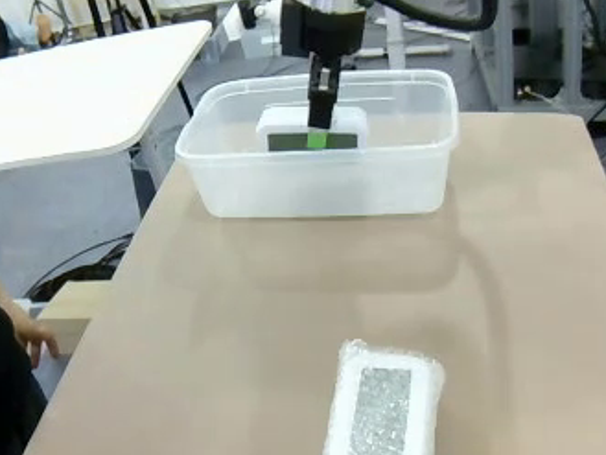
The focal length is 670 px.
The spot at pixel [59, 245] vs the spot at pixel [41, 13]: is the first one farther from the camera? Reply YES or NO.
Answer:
NO
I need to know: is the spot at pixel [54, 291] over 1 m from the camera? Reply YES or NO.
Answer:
YES
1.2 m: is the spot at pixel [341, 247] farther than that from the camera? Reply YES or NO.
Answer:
NO
